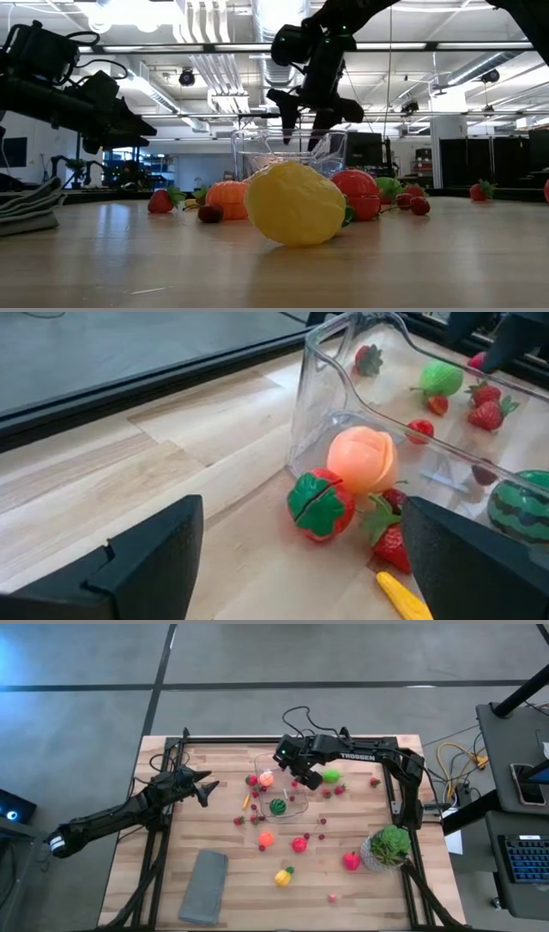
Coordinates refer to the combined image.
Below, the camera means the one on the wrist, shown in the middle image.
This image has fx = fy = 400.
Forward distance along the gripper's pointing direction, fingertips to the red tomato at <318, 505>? roughly 13.8 centimeters
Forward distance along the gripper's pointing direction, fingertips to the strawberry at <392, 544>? roughly 13.8 centimeters
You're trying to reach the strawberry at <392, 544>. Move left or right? right
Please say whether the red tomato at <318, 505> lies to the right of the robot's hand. yes
